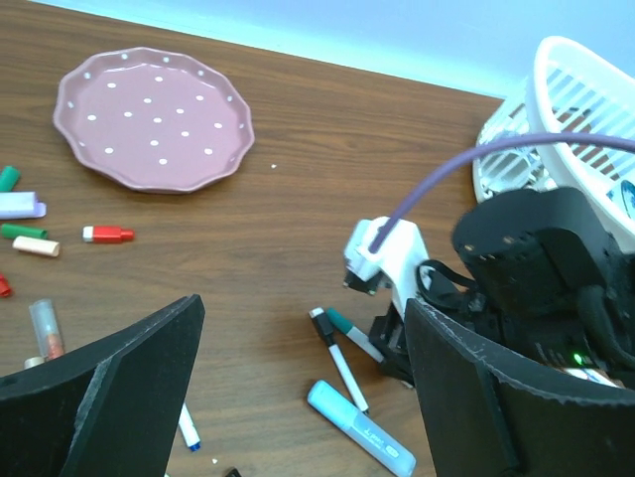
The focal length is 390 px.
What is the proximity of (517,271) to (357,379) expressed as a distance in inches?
8.78

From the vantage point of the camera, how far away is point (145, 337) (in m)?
0.10

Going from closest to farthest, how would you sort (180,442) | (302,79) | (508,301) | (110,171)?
(508,301), (180,442), (110,171), (302,79)

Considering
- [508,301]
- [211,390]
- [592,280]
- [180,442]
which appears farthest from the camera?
[211,390]

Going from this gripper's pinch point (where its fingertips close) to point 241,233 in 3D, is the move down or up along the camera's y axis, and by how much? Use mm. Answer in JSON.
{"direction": "up", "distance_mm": 34}

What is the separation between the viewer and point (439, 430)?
107 millimetres

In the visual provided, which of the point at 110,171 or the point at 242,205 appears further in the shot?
the point at 242,205

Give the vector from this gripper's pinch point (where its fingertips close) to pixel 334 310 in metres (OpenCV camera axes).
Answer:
(0.020, 0.046, 0.251)

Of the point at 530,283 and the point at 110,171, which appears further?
the point at 110,171

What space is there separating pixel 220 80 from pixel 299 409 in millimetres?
380

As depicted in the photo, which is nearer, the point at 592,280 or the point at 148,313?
the point at 592,280

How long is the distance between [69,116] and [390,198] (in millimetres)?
370

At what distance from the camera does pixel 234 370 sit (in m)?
0.34

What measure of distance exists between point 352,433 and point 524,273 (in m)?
0.22

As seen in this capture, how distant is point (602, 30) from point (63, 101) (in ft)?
2.73

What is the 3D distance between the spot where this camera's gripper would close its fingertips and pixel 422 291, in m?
0.16

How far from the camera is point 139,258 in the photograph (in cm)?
35.9

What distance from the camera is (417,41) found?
2.039 feet

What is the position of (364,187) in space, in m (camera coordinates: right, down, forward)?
(0.053, -0.070, 0.500)

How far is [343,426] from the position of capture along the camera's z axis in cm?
34.2

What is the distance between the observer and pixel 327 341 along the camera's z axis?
0.38 m

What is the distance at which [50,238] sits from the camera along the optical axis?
1.111 ft

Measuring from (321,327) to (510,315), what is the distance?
0.19m

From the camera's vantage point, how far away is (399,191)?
1.702ft

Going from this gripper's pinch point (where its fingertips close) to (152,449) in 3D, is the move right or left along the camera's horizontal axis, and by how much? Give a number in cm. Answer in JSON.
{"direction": "left", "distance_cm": 3.9}

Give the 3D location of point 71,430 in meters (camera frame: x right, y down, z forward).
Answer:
(-0.046, 0.035, 0.070)

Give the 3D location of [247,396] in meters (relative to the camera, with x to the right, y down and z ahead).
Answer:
(-0.067, 0.136, 0.339)
